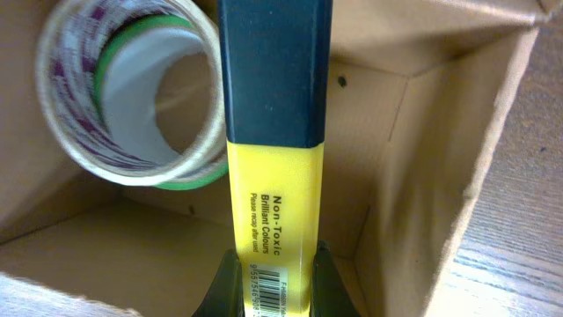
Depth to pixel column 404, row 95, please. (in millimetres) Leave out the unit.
182
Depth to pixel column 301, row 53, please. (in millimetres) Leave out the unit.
59
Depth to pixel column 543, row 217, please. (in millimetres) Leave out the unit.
186
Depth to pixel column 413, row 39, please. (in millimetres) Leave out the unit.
124
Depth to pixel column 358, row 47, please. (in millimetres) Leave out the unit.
154
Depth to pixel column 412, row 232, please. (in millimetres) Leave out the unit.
122
